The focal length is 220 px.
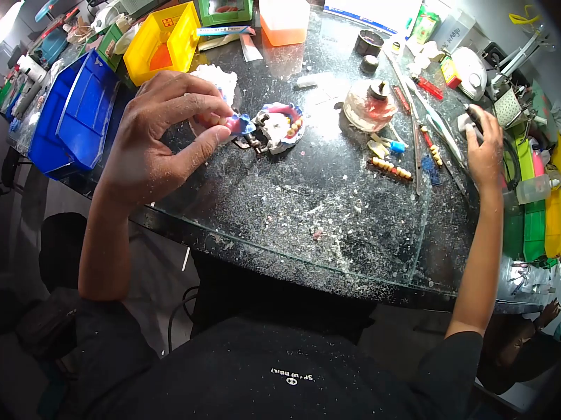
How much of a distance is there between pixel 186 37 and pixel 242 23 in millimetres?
135

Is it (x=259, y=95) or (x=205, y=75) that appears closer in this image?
(x=205, y=75)

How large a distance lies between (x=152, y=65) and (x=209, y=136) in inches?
11.81

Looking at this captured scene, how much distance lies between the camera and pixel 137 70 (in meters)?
0.253

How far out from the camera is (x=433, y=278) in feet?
0.896

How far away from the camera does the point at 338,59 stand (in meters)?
0.314

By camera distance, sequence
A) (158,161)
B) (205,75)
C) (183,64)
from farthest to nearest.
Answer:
(183,64) > (205,75) > (158,161)

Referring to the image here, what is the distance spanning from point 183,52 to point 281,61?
177 millimetres

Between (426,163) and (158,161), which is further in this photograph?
(426,163)

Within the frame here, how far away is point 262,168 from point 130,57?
307 mm

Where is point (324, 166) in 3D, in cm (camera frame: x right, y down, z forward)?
(6.1, -5.9, 28.7)

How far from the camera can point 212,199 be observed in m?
0.277

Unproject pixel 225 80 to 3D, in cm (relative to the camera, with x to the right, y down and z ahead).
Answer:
(-7.7, -18.8, 26.4)

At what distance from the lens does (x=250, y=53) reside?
0.305m

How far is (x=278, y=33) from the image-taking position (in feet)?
0.929

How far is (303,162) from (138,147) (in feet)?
0.704

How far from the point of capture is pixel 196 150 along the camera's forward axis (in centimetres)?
15.2

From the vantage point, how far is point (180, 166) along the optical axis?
145 millimetres

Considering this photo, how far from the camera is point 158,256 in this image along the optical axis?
99.5 centimetres

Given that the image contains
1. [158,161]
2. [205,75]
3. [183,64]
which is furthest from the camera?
[183,64]

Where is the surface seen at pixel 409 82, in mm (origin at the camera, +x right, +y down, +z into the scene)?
(251, -239, 303)

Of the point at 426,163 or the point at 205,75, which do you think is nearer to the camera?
the point at 205,75

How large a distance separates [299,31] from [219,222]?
356mm
